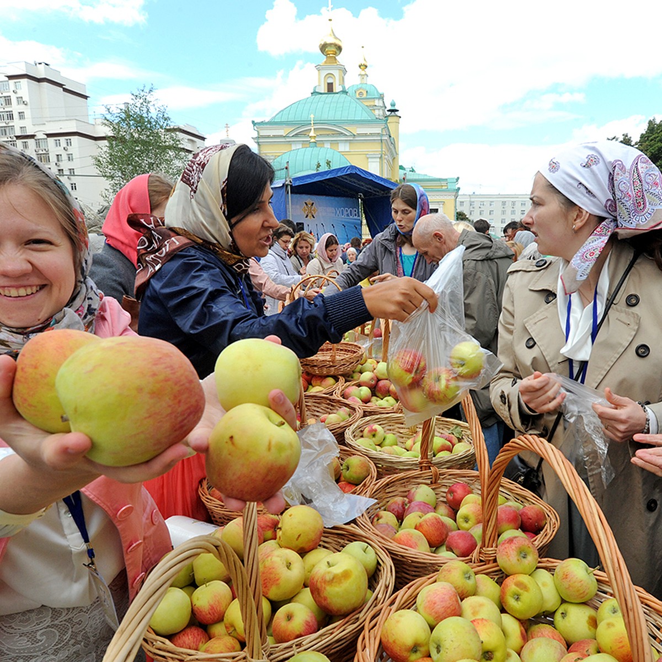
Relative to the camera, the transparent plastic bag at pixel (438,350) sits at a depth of 123 centimeters.
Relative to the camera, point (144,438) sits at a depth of 62 centimeters.
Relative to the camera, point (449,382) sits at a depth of 119 centimeters.
